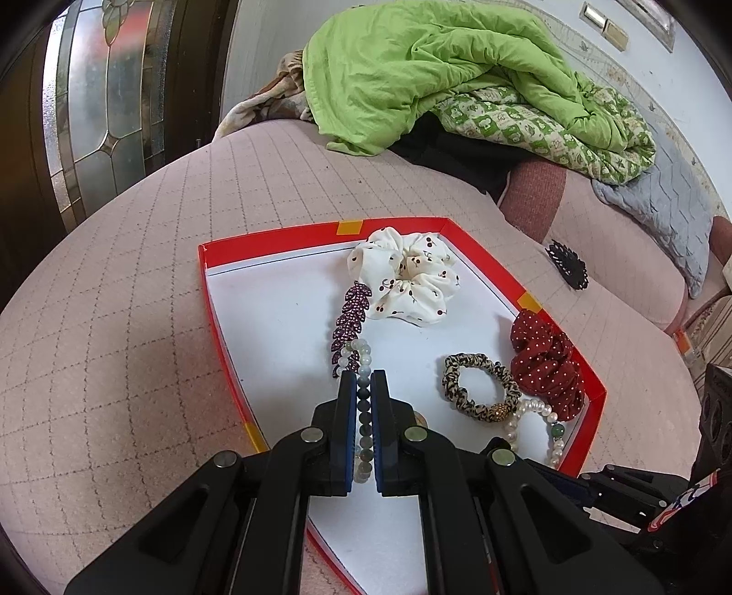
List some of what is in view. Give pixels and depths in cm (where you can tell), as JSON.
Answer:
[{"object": "green quilt", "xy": [435, 69], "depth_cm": 34.9}, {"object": "purple leaf-shaped clip", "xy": [350, 321], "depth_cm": 17.1}, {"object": "pale green bead bracelet", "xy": [361, 361]}]

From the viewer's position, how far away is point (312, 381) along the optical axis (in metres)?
0.155

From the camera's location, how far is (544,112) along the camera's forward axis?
15.61 inches

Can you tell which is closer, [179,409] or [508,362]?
[179,409]

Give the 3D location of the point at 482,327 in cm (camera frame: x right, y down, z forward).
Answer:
(10.3, 1.9, 23.0)

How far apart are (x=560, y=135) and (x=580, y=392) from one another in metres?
0.501

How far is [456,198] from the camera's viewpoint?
0.413 m

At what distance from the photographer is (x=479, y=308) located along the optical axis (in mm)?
248

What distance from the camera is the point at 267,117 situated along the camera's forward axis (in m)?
0.484

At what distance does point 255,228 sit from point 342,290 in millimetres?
112

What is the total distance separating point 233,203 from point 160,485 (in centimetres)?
26.4

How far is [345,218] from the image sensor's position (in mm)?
298

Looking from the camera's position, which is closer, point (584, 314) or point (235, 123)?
point (584, 314)

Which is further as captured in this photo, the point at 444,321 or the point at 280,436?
the point at 444,321

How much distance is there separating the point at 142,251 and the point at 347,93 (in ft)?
1.286

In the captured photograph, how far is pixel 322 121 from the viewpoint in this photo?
0.384m

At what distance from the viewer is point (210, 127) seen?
0.654 m

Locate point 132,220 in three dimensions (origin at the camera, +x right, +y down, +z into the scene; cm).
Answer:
(-23.7, -8.8, 20.5)
